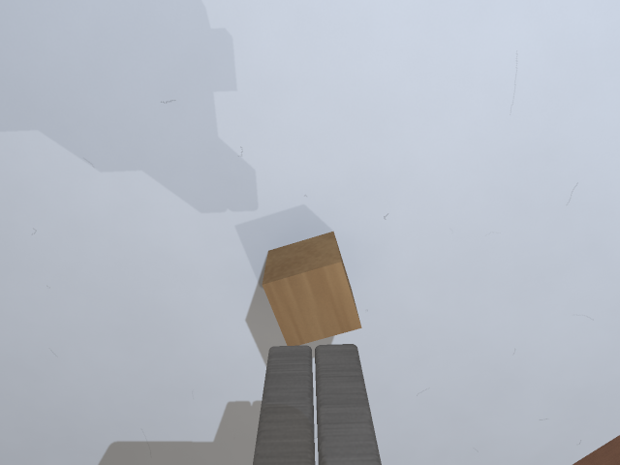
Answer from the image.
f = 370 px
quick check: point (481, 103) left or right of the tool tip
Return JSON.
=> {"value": "right"}
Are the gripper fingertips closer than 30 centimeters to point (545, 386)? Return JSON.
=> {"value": true}
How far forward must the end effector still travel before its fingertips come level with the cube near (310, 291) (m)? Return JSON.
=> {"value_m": 0.050}
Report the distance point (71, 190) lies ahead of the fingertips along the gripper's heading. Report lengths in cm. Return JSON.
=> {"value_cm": 8.4}
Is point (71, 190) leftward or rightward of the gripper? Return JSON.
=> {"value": "left"}
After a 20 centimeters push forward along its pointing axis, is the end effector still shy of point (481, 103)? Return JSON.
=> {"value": false}
